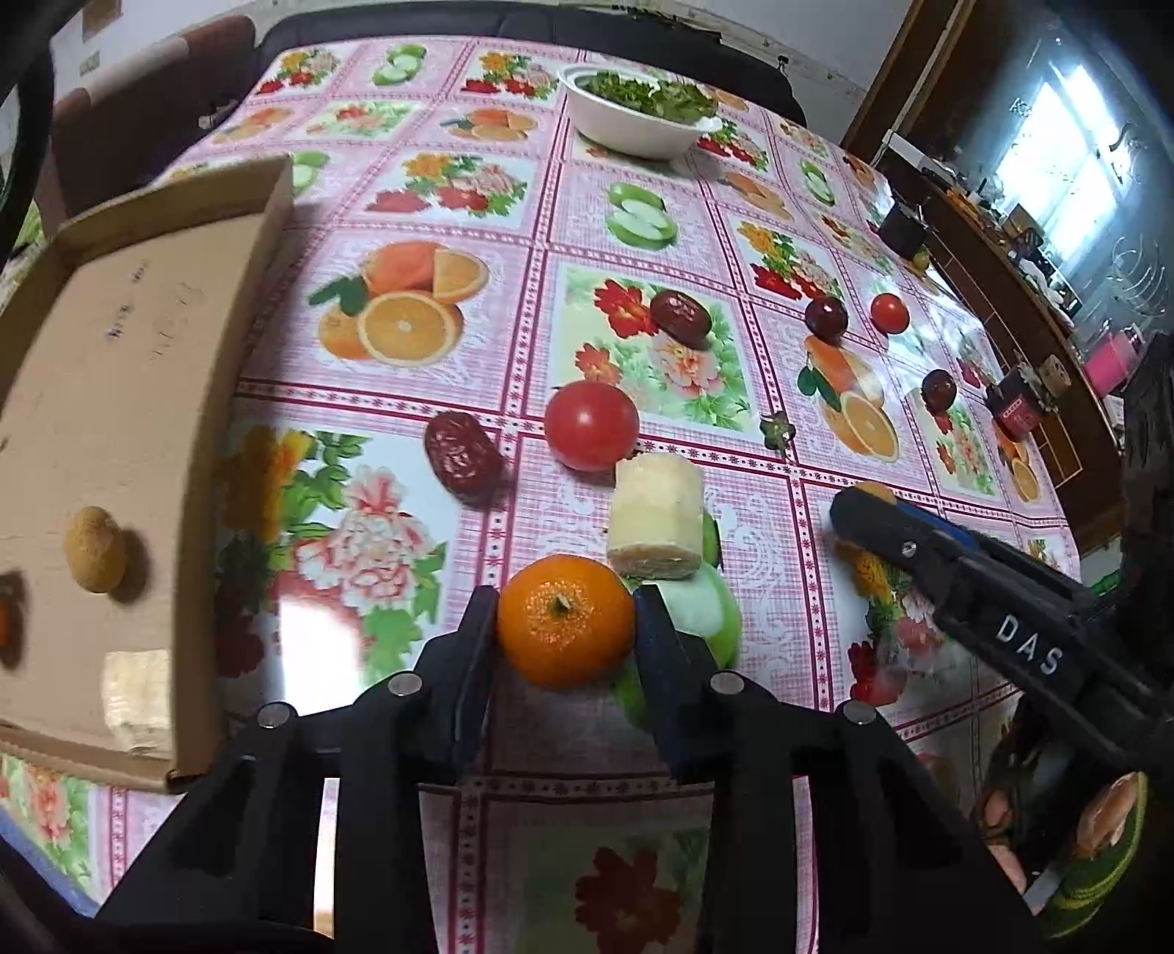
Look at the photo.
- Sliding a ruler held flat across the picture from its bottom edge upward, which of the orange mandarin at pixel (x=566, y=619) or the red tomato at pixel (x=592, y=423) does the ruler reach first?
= the orange mandarin
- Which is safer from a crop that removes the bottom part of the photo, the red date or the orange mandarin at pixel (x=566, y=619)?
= the red date
